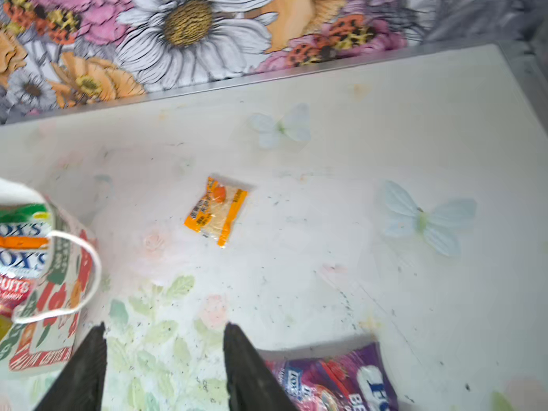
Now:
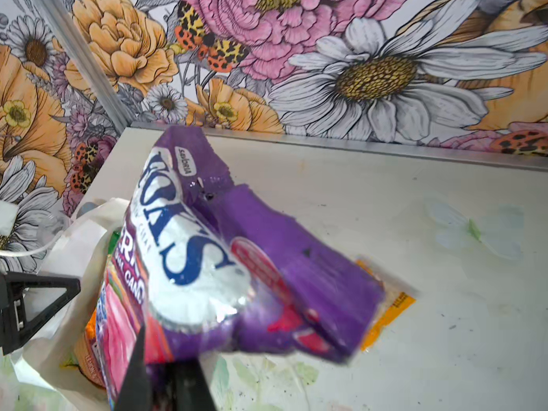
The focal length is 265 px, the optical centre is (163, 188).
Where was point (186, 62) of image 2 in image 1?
[30, 40]
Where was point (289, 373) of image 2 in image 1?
[174, 289]
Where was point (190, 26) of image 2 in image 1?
[17, 2]
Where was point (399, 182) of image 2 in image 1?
[232, 107]
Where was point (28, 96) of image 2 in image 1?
out of view
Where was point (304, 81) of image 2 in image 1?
[138, 37]
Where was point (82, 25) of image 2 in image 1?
out of view
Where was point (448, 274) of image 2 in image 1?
[270, 165]
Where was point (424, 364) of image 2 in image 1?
[262, 237]
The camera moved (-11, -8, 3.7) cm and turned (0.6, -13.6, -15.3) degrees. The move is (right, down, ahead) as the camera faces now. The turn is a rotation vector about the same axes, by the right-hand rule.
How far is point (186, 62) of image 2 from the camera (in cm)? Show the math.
Same point in image 1: (30, 40)
Lens distortion: small, but non-square pixels can throw off triangulation
Estimated depth ≈ 58.9 cm
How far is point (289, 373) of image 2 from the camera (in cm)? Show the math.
Same point in image 1: (174, 289)
Lens distortion: small, but non-square pixels can throw off triangulation
Estimated depth ≈ 38.6 cm
